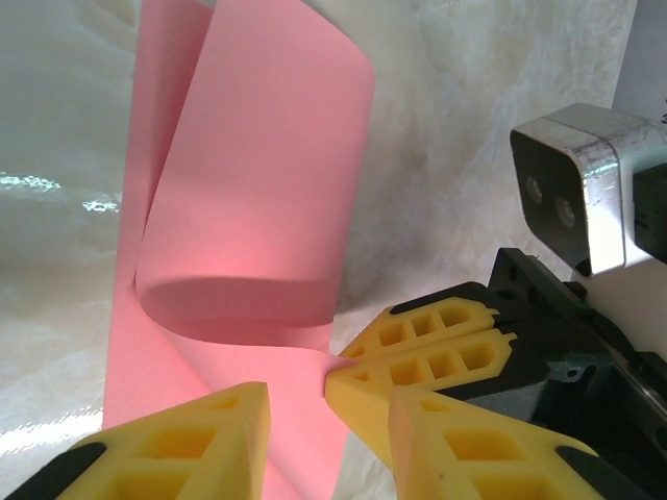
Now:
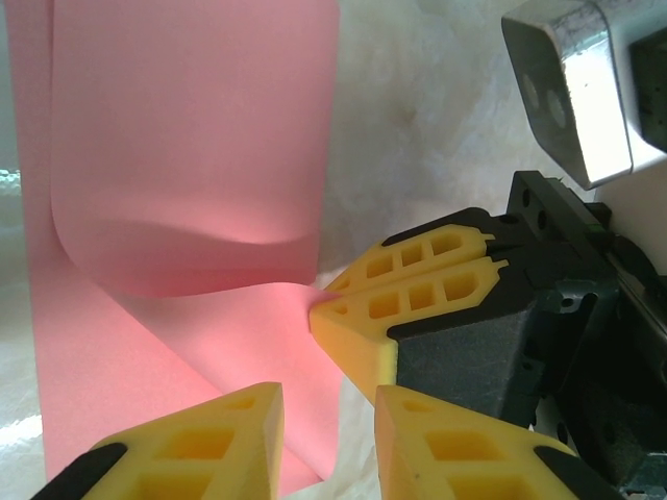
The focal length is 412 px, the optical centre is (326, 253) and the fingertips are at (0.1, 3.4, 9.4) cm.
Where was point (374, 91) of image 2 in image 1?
[392, 139]
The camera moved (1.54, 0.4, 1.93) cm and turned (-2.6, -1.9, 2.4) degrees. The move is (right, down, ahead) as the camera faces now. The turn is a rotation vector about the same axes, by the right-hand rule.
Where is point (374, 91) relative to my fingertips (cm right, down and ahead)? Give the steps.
Same point in image 1: (392, 139)
Lens distortion: small
With the camera's turn undone = (392, 139) rotated by (2.6, 1.9, -2.4) degrees = (402, 115)
Shift in x = 402 - 374 = 28 px
Pixels from centre = 402 - 326 = 76 px
Depth = (focal length × move right - pixels from centre × move ahead) / shift = (412 × 1.54 - 76 × 1.93) / 28 = (634.48 - 146.68) / 28 = 487.8 / 28 = 17.4 cm
Right of the camera = (x - centre x) × depth / focal length = (374 - 326) × 17.4 / 412 = 2.0 cm
Down from the camera = (y - centre y) × depth / focal length = (91 - 253) × 17.4 / 412 = -6.8 cm
From the fingertips = (right, down, depth) - fingertips = (2.0, -6.8, 17.4) - (0.1, 3.4, 9.4) = (1.9, -10.2, 8.0) cm
If I closed now, would that point be between the fingertips? no
